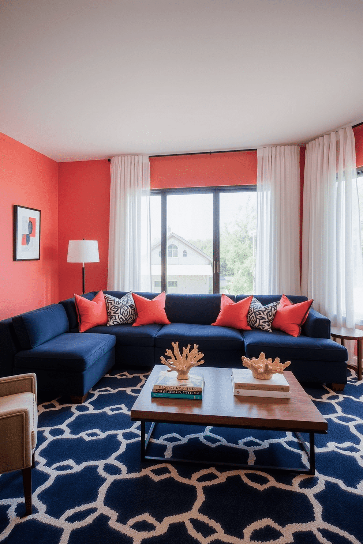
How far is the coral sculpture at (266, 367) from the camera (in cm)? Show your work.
Edges: (241, 359), (282, 372)
Real size: about 30.5 cm
Size in pixels = sqrt((282 - 241)^2 + (372 - 359)^2) = 43 px
Focal length: about 300 px
Depth = focal length * real size / size in pixels = 300 * 30.5 / 43 = 212.8 cm
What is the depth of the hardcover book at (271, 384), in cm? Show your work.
Edges: (233, 380), (288, 383)
Real size: about 37.8 cm
Size in pixels = sqrt((288 - 233)^2 + (383 - 380)^2) = 55 px
Depth = focal length * real size / size in pixels = 300 * 37.8 / 55 = 206.2 cm
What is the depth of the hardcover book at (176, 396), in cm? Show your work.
Edges: (151, 394), (202, 396)
Real size: about 34.4 cm
Size in pixels = sqrt((202 - 151)^2 + (396 - 394)^2) = 51 px
Depth = focal length * real size / size in pixels = 300 * 34.4 / 51 = 202.4 cm
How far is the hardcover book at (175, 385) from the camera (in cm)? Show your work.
Edges: (155, 382), (203, 384)
Real size: about 33.7 cm
Size in pixels = sqrt((203 - 155)^2 + (384 - 382)^2) = 48 px
Depth = focal length * real size / size in pixels = 300 * 33.7 / 48 = 210.6 cm
